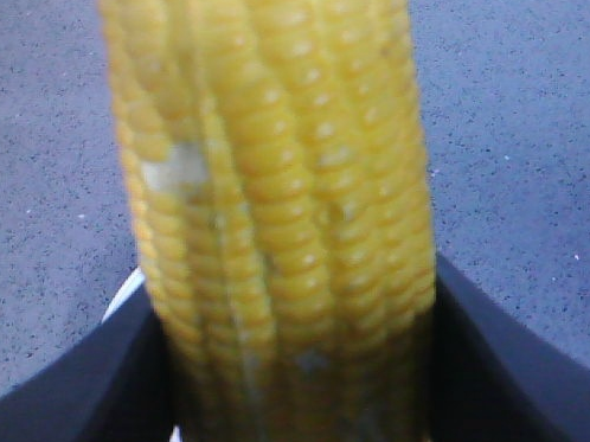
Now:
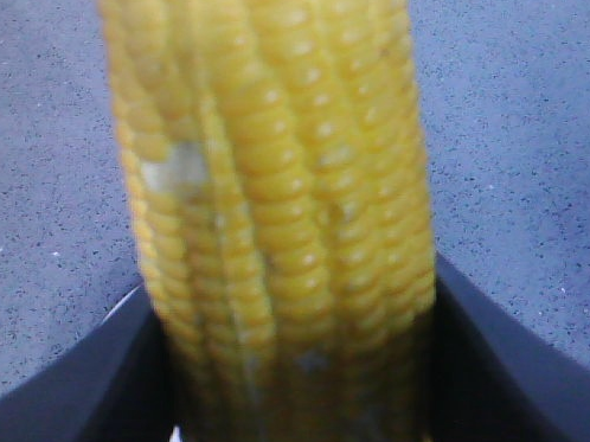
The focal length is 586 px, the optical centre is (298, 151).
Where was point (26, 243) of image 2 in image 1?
[53, 205]
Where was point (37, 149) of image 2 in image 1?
[63, 117]
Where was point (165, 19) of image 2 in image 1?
moved
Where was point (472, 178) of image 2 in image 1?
[488, 149]
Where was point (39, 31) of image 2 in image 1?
[65, 4]
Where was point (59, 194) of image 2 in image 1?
[85, 160]
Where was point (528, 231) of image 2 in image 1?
[543, 201]
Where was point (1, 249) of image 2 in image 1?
[29, 211]
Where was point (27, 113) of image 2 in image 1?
[54, 82]
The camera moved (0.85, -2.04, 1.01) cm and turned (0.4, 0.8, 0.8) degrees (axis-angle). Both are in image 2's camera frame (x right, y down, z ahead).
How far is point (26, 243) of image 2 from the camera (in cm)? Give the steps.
In image 1: (53, 205)
Lens distortion: small
With the camera's turn undone = (53, 205) rotated by (-0.4, -0.8, -0.8) degrees = (44, 213)
Parallax in y = 213 - 243 = -30 px
Pixels from centre = 213 - 151 = 62 px
Depth = (focal length · move down - pixels from centre · move ahead) / parallax = (586 · (-2.04) - 62 · 1.01) / (-30) = (-1195.44 - 62.62) / (-30) = -1258.06 / (-30) = 41.9 cm
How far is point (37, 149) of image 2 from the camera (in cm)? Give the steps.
In image 1: (63, 117)
Lens distortion: small
With the camera's turn undone = (63, 117) rotated by (-0.4, -0.8, -0.8) degrees = (53, 124)
Parallax in y = 124 - 149 = -25 px
Pixels from centre = 124 - 151 = -27 px
Depth = (focal length · move down - pixels from centre · move ahead) / parallax = (586 · (-2.04) - (-27) · 1.01) / (-25) = (-1195.44 - (-27.27)) / (-25) = -1168.17 / (-25) = 46.7 cm
